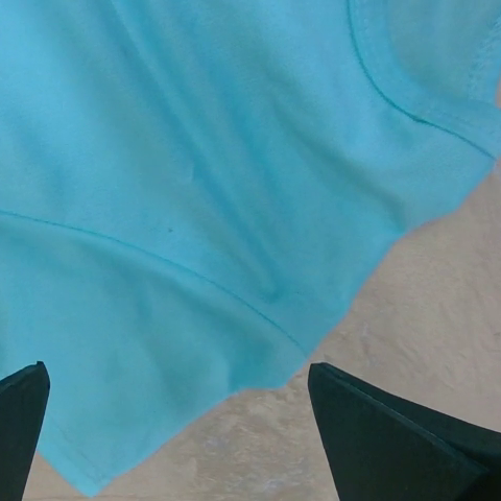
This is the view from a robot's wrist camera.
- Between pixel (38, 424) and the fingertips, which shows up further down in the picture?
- Pixel (38, 424).
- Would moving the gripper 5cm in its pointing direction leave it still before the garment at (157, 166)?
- Yep.
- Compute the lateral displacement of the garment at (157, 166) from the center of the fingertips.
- 0.8cm left.
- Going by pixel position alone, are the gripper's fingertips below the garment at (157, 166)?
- Yep.
